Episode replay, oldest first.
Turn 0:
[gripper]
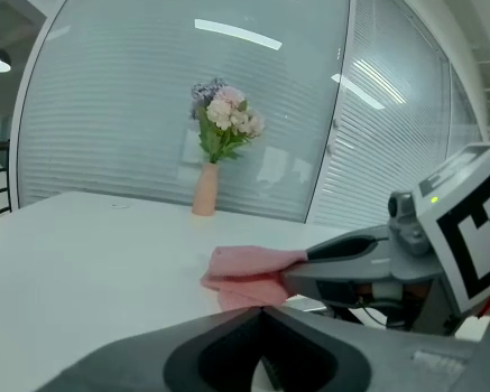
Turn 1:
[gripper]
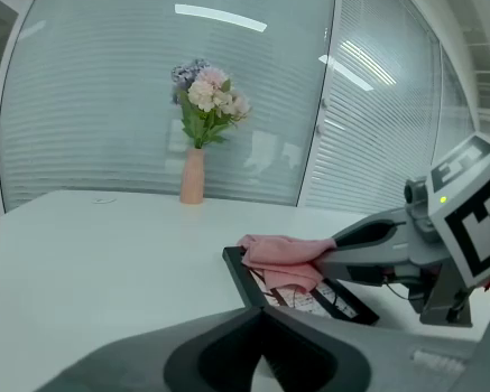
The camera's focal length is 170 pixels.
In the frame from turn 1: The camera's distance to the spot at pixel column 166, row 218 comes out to 0.295 metres.
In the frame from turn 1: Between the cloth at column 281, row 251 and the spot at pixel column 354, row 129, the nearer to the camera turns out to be the cloth at column 281, row 251.
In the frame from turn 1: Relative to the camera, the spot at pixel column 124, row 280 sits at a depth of 0.134 metres.
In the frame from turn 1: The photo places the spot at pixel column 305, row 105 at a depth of 0.499 metres.
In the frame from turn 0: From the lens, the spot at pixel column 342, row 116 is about 0.527 metres away.
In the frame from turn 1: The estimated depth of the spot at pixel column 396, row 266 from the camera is 0.092 metres.
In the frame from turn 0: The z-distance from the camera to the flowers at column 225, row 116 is 0.292 metres.
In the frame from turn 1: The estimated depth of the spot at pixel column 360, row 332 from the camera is 0.050 metres.
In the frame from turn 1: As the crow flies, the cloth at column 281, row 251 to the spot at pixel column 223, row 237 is 0.119 metres.
